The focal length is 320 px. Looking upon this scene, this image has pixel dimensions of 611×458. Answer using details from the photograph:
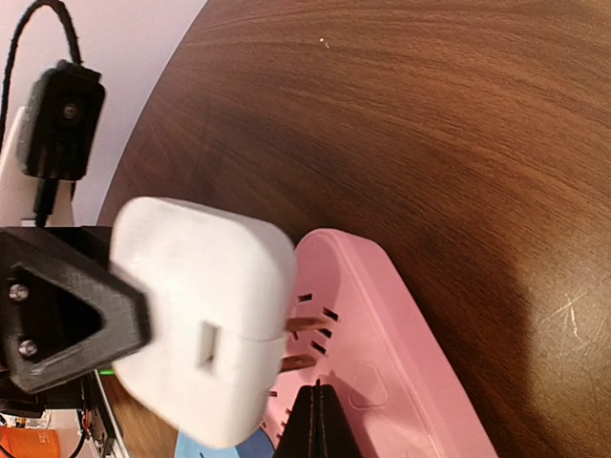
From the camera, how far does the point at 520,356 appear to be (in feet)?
0.306

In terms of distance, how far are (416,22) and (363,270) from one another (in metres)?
0.141

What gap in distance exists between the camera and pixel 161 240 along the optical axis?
7.7 centimetres

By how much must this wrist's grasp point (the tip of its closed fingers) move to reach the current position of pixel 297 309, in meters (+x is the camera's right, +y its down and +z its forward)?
(-0.006, -0.024, 0.025)

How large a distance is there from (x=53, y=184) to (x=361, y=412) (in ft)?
0.522

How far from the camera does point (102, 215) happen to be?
381mm

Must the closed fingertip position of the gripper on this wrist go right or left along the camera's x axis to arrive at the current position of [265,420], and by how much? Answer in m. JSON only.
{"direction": "left", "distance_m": 0.019}

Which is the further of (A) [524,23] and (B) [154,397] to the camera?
(A) [524,23]

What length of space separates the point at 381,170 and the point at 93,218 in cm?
43.4

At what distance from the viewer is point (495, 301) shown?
0.104m

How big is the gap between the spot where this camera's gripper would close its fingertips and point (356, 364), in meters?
0.018

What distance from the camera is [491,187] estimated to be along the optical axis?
0.113 m

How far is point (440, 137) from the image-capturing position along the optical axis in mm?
130

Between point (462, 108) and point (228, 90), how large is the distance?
18.7cm

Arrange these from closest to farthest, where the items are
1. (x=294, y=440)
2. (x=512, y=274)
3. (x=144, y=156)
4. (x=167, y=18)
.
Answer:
(x=294, y=440)
(x=512, y=274)
(x=144, y=156)
(x=167, y=18)

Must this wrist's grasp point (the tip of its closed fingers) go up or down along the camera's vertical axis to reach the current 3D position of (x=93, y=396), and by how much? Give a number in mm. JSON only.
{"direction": "down", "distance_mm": 151}

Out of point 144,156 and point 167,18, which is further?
point 167,18

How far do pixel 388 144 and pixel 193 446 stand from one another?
0.167 m

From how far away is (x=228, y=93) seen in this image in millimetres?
240

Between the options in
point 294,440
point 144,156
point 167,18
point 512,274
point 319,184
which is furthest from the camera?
point 167,18

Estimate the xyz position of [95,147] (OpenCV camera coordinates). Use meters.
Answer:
(-0.293, -0.109, 0.368)

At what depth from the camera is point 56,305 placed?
9.7cm

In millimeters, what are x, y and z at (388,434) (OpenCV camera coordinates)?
(23, 60, 79)

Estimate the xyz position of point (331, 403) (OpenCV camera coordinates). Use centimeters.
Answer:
(0.6, 4.7, 7.8)

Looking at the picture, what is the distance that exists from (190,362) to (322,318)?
0.048m

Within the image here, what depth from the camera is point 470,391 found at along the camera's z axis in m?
0.101
